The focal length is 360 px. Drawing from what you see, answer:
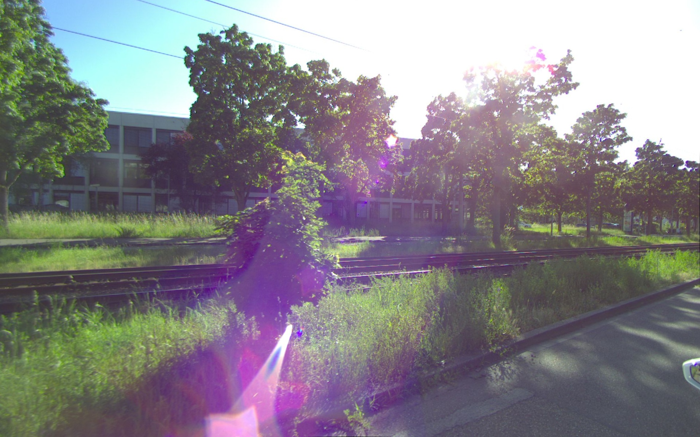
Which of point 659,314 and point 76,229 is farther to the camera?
point 76,229

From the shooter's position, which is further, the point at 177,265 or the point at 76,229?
the point at 76,229

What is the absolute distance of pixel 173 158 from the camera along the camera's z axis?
128 feet

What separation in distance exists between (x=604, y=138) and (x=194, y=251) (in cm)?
2896

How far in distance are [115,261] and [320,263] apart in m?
9.60

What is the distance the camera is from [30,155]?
67.6 feet

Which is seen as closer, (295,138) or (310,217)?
(310,217)

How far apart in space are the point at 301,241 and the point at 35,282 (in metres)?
8.66

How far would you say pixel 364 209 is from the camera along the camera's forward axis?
176 ft

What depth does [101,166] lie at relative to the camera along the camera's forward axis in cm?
5029

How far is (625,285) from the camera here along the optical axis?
24.6ft

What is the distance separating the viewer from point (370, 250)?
1552 cm

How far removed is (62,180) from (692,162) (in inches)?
2868

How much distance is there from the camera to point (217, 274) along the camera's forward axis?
9525 mm

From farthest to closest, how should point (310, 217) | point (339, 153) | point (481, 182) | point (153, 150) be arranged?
point (481, 182) > point (153, 150) > point (339, 153) > point (310, 217)

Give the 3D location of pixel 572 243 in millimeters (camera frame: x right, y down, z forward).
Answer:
(14900, 1463, 24313)

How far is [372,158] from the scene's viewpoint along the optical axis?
27.8 metres

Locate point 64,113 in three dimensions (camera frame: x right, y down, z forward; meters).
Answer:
(-17.06, -6.11, 21.26)

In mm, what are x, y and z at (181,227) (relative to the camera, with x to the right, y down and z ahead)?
(-11225, 388, 23454)

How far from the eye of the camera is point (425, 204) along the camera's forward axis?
56355mm

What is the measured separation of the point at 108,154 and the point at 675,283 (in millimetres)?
52471

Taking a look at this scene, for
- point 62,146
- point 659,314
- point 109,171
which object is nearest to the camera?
point 659,314

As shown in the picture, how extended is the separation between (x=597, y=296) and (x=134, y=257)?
470 inches
